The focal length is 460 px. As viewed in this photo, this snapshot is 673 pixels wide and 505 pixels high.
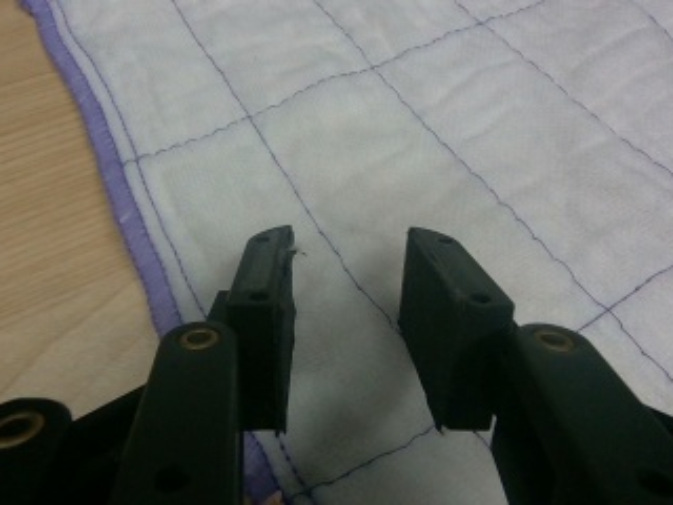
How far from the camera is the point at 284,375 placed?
82 mm

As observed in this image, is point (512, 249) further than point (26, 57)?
No

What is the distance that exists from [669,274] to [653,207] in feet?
0.068

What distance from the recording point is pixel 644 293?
0.391 feet

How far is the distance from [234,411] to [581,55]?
0.534 ft

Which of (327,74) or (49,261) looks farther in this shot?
(327,74)

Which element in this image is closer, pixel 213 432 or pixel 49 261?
pixel 213 432

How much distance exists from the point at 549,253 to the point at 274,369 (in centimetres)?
8.4

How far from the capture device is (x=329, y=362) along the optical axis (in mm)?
106

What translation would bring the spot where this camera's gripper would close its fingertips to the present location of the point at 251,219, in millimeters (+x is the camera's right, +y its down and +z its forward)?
(-25, -16, 9)

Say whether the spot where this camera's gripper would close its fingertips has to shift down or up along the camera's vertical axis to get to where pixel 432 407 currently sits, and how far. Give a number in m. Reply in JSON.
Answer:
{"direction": "down", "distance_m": 0.020}

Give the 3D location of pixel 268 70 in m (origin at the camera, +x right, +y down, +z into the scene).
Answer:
(-0.023, -0.060, 0.149)

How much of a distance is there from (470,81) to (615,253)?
0.069 m

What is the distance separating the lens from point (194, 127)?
137 mm

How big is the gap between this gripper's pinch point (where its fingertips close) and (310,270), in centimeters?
1.0

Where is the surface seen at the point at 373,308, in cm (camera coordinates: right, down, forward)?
(0.9, 1.4, 11.3)

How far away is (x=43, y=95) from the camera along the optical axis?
0.140 metres

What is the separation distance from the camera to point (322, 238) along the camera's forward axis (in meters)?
0.121

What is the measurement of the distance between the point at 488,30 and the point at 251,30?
0.084 meters

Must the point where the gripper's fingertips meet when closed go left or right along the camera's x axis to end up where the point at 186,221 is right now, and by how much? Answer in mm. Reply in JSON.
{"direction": "left", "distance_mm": 43}

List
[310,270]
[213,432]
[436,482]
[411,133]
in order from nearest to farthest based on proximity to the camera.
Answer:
[213,432], [436,482], [310,270], [411,133]

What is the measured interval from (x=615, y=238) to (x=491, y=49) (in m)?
0.077

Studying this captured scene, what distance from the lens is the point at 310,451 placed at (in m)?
0.097

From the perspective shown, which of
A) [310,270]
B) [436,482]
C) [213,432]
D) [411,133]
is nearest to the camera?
[213,432]

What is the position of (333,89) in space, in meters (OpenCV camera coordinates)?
(-0.001, -0.052, 0.147)

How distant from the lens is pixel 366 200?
0.128 metres

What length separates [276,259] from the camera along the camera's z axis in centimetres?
8.5
